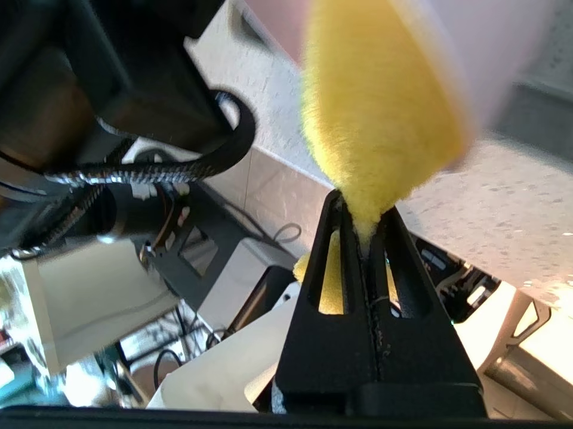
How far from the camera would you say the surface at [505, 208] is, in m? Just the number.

0.271

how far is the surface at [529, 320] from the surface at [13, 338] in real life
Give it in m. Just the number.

1.787

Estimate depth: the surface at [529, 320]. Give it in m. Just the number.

0.928

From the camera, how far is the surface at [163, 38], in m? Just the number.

0.143

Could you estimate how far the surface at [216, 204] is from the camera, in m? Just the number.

0.531

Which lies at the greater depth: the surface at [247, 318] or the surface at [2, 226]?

surface at [247, 318]

